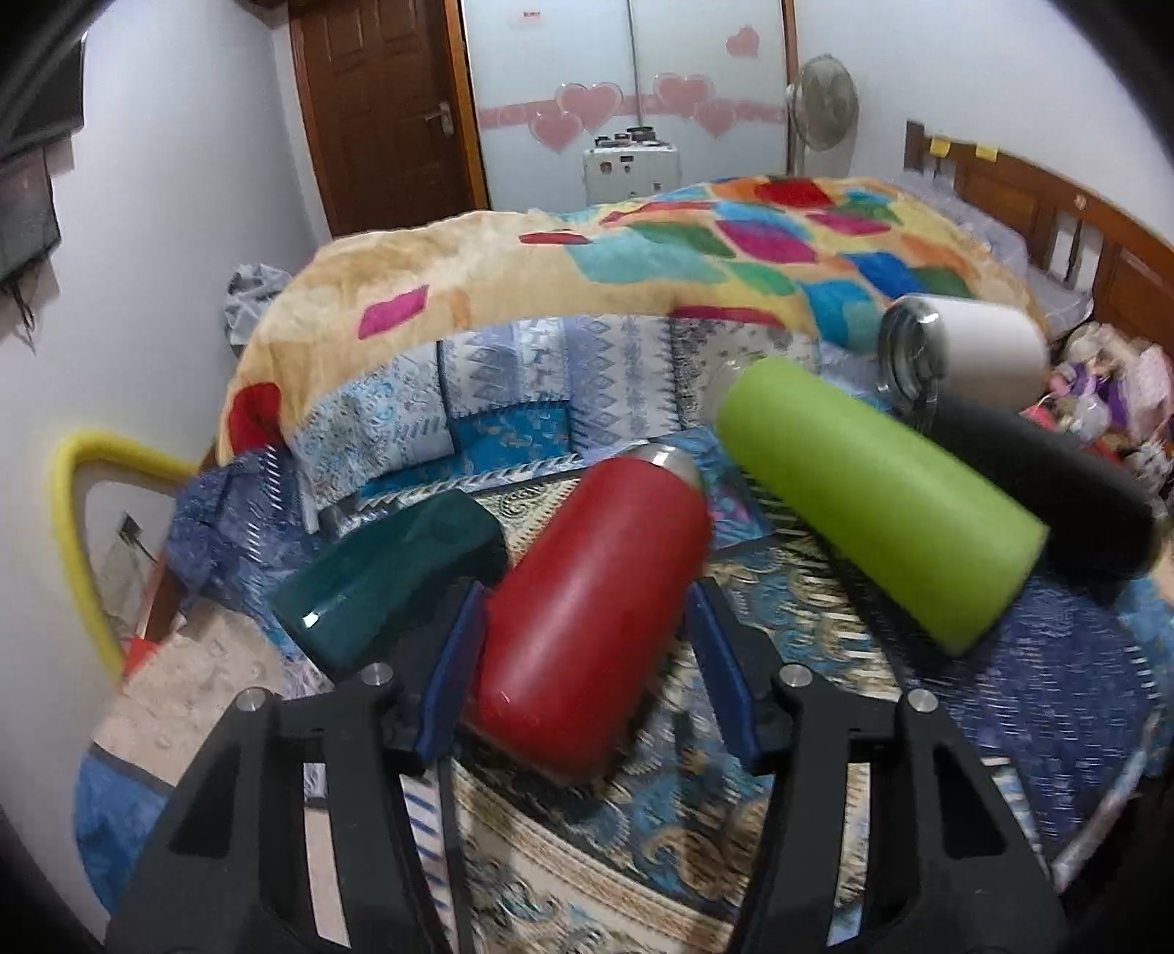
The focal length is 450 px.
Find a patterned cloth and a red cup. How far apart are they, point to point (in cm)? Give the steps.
Patterned cloth: at (697, 844), depth ≈ 10.8 cm
Red cup: at (587, 608), depth ≈ 12.3 cm
Offset in the image plane ≈ 9.2 cm
Depth offset = 12.3 − 10.8 = 1.5 cm
Straight-line distance = √(offset in the image plane² + depth offset²) = √(9.2² + 1.5²) = 9.3 cm
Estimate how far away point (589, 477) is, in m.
0.166
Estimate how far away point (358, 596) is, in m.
0.124
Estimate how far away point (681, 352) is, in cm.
44.0
